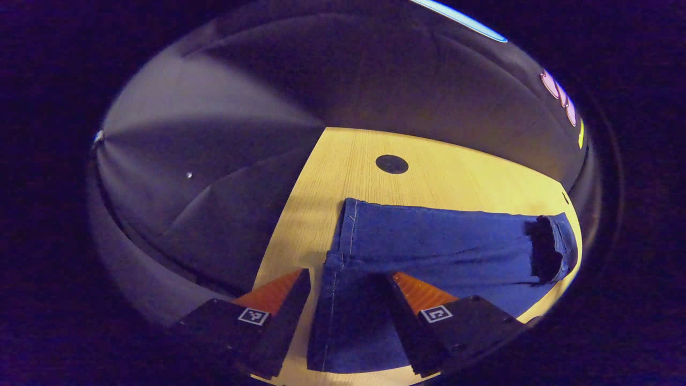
the surface at (222,99) depth estimate (m)	0.187
camera distance the surface at (210,150) minus the surface at (404,272) (m)	0.096
depth reading for the surface at (338,92) (m)	0.245
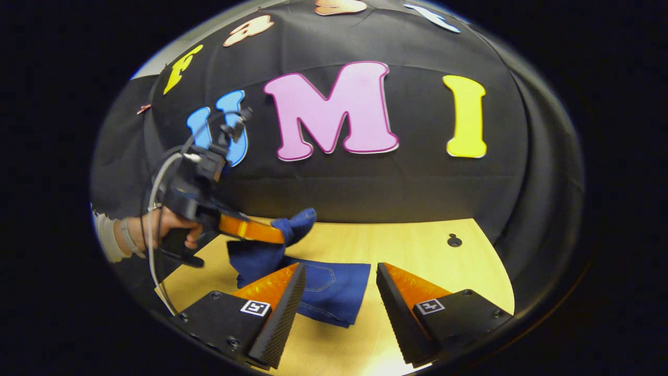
the surface at (289,161) depth estimate (m)	0.512
camera distance the surface at (334,242) minus the surface at (344,67) (m)	0.220
depth reading for the bench at (417,250) (m)	0.432
